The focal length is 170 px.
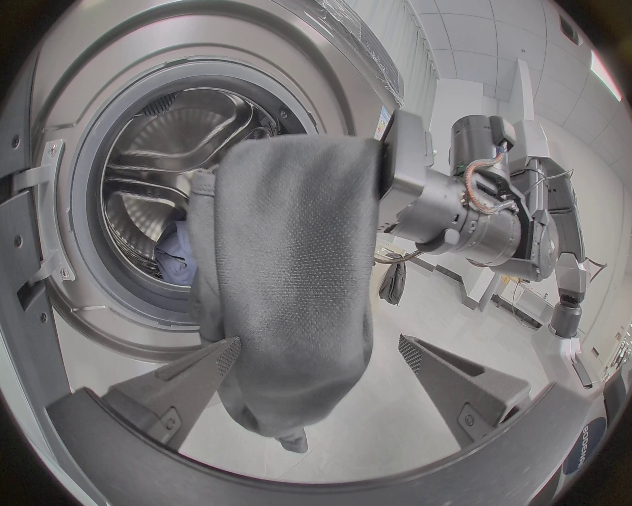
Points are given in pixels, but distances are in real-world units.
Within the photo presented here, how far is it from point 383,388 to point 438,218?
63.1 cm

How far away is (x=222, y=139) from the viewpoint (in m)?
0.342

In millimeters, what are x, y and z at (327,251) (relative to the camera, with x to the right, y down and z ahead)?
(6, 0, 82)

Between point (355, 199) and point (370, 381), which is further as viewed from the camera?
point (370, 381)

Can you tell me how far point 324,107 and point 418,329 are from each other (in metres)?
1.059

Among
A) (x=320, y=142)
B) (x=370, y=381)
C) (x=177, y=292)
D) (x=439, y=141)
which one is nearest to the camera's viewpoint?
(x=320, y=142)

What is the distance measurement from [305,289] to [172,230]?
392 millimetres

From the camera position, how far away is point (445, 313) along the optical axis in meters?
1.075

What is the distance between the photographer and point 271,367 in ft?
0.299

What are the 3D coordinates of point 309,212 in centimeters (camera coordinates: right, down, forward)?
(-0.3, -2.0, 8.4)

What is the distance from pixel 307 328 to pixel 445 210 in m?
0.107

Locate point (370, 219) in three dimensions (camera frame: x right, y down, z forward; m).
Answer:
(0.026, -0.015, 0.076)

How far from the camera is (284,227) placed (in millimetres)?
88

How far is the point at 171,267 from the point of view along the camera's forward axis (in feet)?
1.003

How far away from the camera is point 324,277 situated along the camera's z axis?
83 mm

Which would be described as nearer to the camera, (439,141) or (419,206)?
(419,206)

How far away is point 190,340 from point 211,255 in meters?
0.194

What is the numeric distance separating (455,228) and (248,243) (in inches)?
5.08

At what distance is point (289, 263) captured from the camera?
0.089 meters

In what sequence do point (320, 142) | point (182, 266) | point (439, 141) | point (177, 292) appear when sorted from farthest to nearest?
point (439, 141) > point (182, 266) > point (177, 292) > point (320, 142)

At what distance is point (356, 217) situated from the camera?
0.076 m

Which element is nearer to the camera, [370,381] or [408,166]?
[408,166]

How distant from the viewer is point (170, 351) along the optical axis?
0.573 ft
